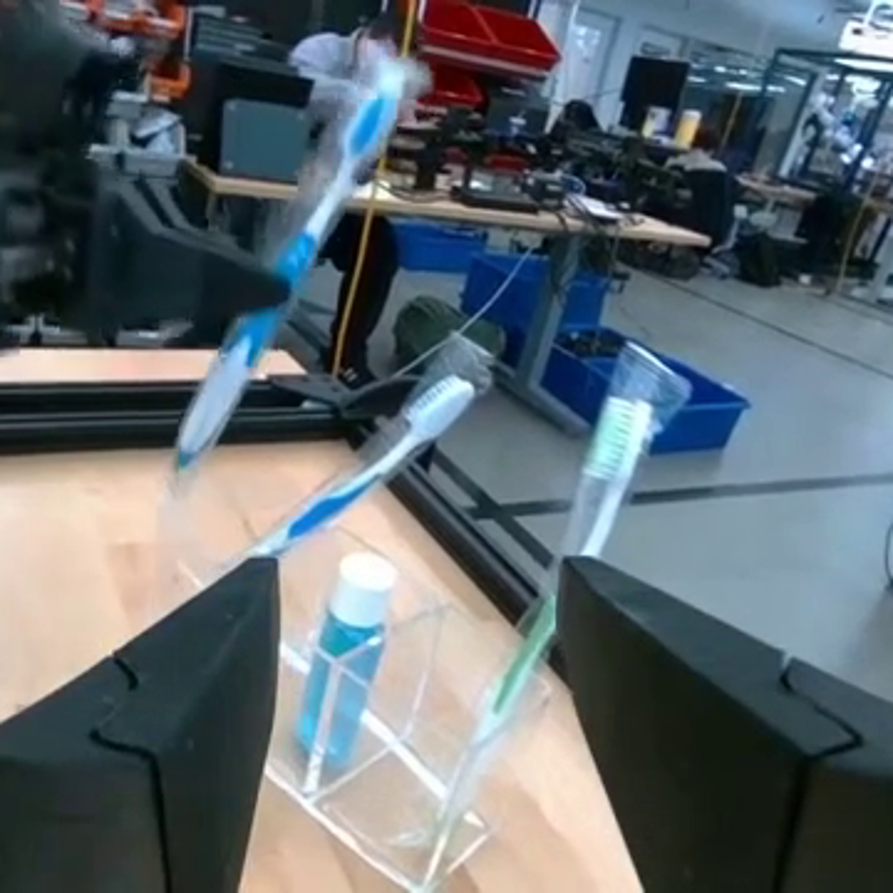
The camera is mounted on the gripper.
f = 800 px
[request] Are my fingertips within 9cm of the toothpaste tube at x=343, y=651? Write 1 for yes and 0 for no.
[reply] 0
